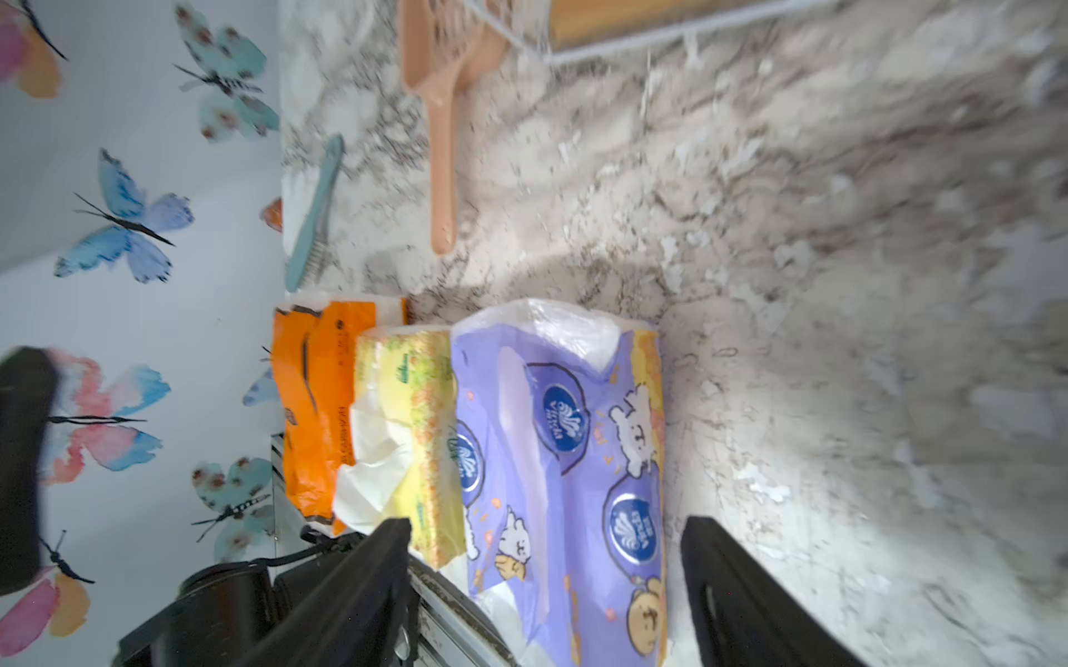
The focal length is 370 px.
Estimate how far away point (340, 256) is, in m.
0.377
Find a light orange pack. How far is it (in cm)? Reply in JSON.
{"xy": [320, 325], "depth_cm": 24.8}
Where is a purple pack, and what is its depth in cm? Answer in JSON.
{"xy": [554, 367], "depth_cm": 13.2}
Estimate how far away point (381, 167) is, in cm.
31.7
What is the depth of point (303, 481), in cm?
26.4
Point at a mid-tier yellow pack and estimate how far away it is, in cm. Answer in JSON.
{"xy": [402, 480], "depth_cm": 20.6}
